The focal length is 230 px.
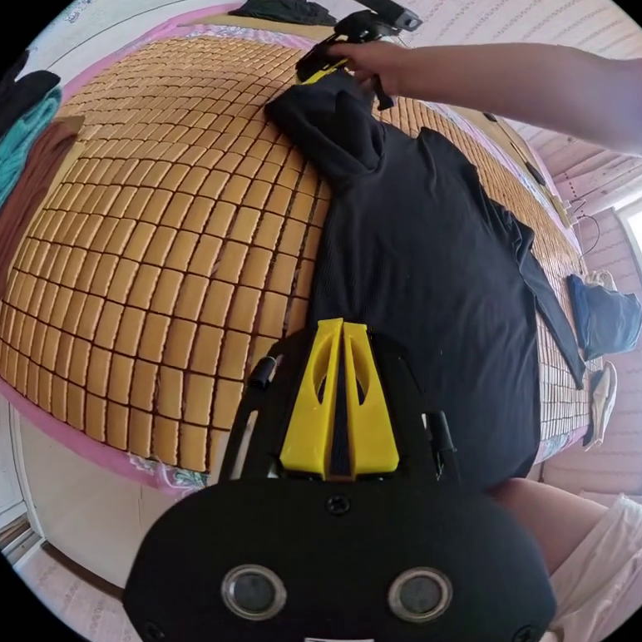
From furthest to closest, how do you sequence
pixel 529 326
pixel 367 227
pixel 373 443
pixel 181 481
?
pixel 529 326
pixel 367 227
pixel 181 481
pixel 373 443

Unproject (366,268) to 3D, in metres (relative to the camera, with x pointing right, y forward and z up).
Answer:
(0.049, 0.249, 0.058)

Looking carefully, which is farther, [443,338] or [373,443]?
[443,338]

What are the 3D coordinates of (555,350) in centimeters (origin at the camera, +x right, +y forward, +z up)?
(58.1, 39.0, -7.6)

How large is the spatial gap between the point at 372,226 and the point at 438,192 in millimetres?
193

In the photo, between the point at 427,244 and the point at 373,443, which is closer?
the point at 373,443

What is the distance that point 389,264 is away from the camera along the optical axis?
26.1 centimetres

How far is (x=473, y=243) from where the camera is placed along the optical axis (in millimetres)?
337

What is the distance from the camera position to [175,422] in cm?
16.9

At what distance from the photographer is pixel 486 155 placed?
0.51 m

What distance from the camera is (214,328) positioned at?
197 mm

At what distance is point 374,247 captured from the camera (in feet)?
0.85

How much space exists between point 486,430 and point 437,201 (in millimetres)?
371

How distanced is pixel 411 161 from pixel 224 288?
36.5 centimetres

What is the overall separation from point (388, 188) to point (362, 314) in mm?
195

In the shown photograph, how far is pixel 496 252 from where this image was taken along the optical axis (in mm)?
362

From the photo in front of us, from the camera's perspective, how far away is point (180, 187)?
0.21 meters

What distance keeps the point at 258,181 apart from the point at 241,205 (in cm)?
4.1

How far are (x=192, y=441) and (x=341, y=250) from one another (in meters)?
0.23

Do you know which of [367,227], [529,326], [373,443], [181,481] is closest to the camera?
[373,443]

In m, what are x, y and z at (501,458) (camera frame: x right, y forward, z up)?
(0.289, 0.268, -0.229)

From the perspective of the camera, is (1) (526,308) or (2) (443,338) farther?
(1) (526,308)

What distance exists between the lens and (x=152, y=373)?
0.17m
